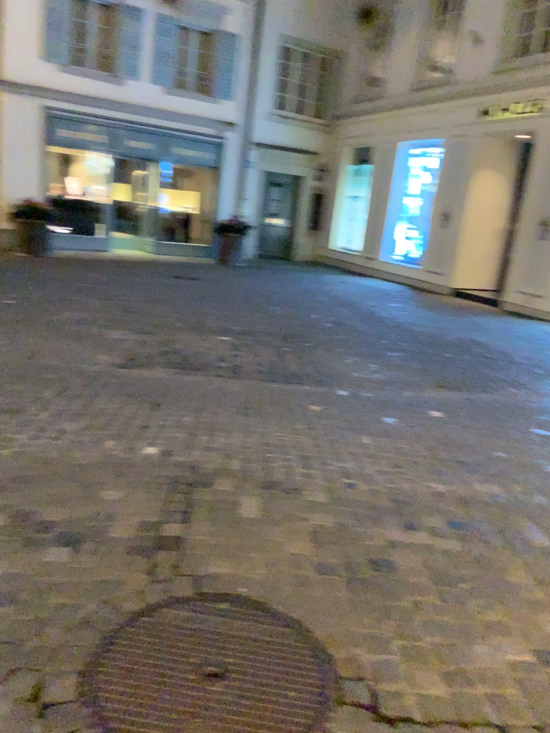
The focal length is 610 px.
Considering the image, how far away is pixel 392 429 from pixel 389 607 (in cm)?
182

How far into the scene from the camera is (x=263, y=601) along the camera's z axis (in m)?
2.11

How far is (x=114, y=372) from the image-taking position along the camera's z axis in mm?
4543

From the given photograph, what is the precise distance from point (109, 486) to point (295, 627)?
1.16m

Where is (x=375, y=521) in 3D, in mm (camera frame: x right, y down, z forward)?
(449, 721, 2699)

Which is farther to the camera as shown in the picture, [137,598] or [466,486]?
[466,486]

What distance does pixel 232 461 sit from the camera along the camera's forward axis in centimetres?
318

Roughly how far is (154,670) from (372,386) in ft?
11.0

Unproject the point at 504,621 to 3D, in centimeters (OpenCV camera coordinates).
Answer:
(81, 92, 213)

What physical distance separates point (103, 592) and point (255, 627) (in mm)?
534

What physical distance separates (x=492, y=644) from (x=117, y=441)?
2078 millimetres

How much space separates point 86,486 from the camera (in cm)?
274

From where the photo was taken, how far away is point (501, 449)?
3.73 metres

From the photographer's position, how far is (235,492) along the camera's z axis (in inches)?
112

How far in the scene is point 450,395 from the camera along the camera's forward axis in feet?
15.7

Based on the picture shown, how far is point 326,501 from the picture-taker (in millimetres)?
2840

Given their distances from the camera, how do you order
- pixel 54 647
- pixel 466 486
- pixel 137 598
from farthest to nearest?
pixel 466 486 → pixel 137 598 → pixel 54 647

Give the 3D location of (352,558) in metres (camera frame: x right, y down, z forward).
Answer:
(0.31, 0.79, 2.41)

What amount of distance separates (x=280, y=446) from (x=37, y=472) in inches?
50.7

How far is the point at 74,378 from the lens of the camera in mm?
4293

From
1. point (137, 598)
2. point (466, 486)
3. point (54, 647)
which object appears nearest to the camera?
point (54, 647)

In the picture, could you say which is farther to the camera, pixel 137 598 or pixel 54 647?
pixel 137 598
